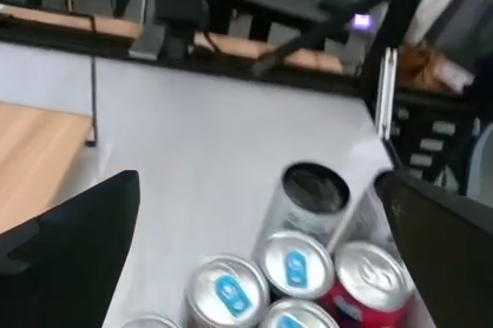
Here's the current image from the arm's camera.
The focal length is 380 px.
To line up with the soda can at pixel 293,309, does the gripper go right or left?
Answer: right
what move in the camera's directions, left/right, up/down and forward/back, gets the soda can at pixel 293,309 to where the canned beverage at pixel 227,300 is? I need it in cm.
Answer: left by 4.0 / up by 0.4 / forward by 0.4
